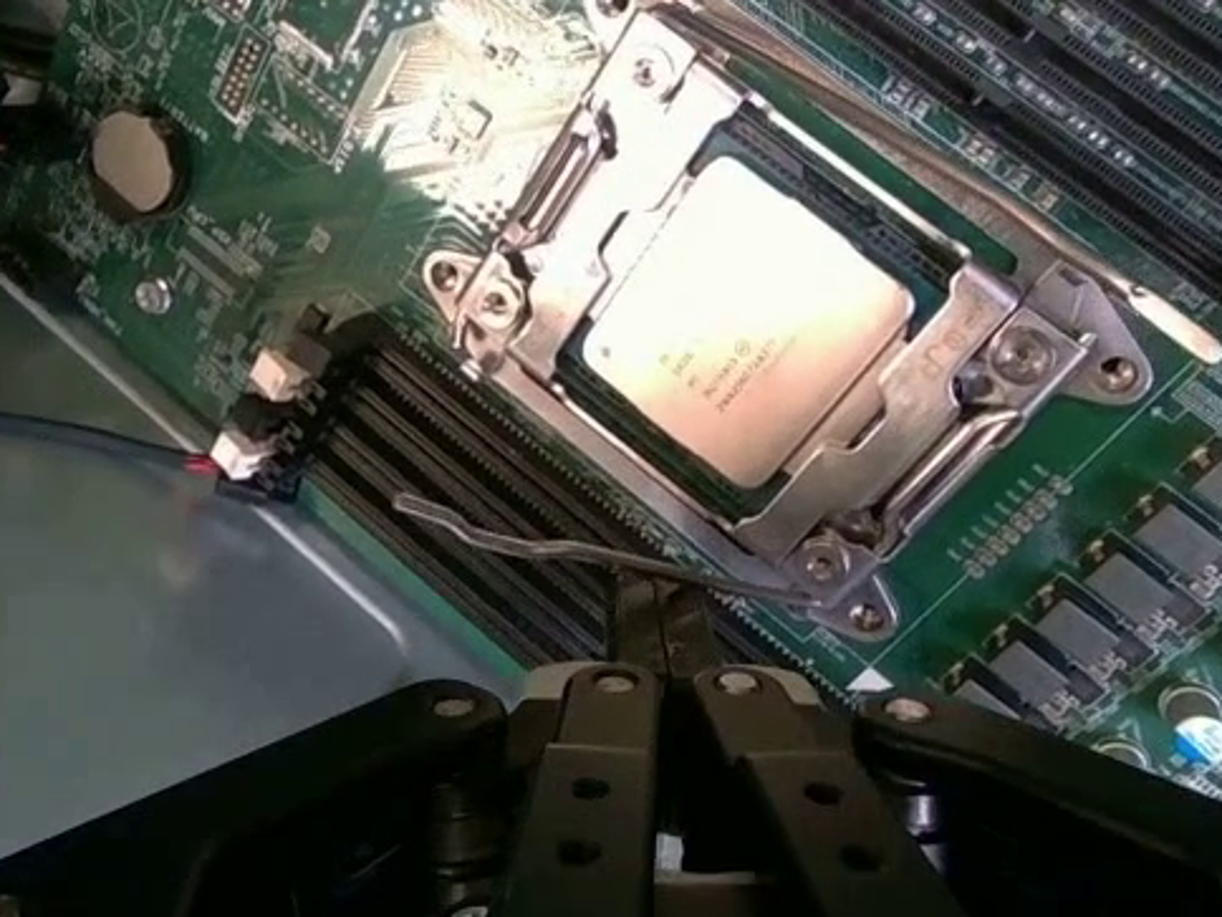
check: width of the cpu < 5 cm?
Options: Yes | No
Yes
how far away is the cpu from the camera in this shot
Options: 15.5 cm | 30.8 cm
15.5 cm
